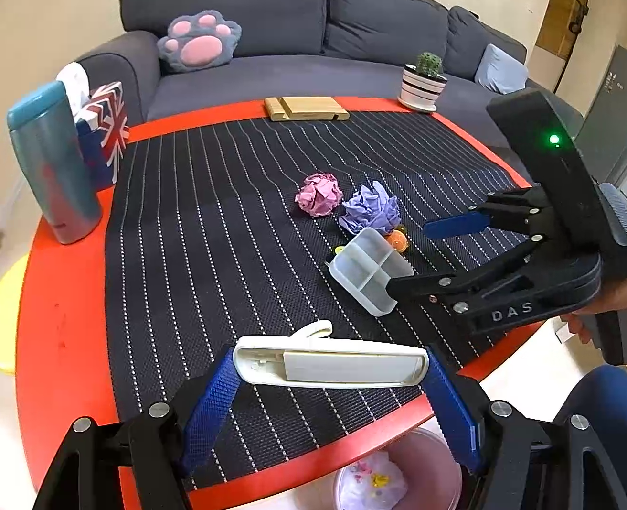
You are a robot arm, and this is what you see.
Is pixel (446, 400) nearer to the point the photo was taken from than pixel (361, 245)?
Yes.
how far past pixel (210, 492) is pixel (536, 379), depth-wise
Answer in a sentence.
Depth difference is 52.8 centimetres.
Camera-to-pixel (105, 126) range? Tell me briefly.
Estimated at 25.7 centimetres.
I need the actual distance from pixel (361, 245) to pixel (210, 492), not the on-screen one. Tell me briefly.
~20.3 centimetres
Estimate the camera's range to pixel (191, 157). Tell me briefly.
About 33.5 centimetres.
